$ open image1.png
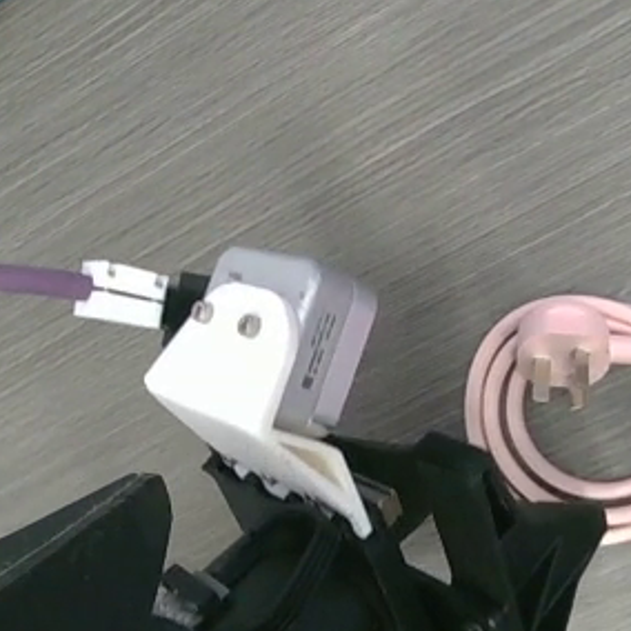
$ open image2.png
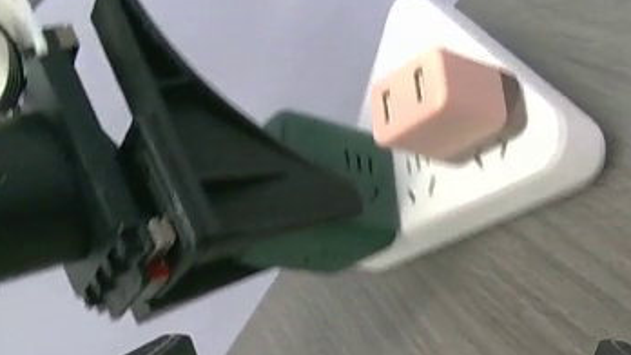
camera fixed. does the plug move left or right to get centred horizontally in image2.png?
Left
